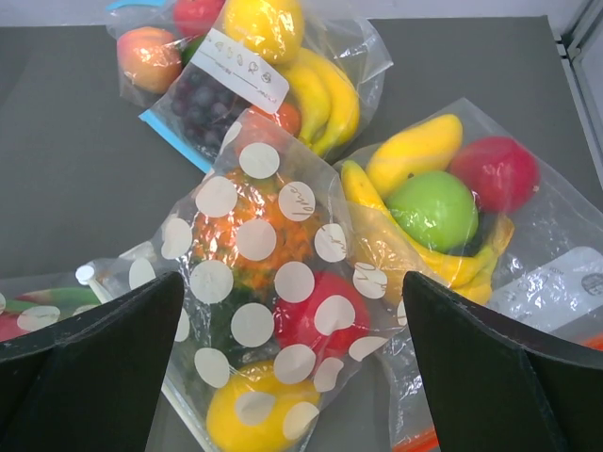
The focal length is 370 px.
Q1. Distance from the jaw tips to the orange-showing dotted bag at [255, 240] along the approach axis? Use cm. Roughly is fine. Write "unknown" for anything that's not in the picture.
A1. Approx. 8 centimetres

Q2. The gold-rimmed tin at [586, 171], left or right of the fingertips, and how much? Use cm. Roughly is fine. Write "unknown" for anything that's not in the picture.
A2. unknown

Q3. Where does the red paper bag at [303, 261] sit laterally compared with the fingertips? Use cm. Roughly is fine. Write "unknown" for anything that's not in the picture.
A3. unknown

